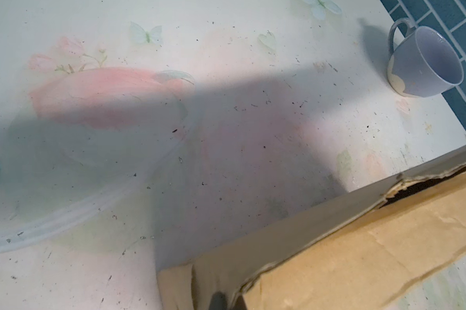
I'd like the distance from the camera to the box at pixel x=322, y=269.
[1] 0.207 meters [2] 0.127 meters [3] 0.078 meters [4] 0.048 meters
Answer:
[2]
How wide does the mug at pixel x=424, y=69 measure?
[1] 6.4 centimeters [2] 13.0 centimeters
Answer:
[2]
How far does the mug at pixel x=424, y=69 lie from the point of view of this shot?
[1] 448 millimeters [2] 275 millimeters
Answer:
[1]
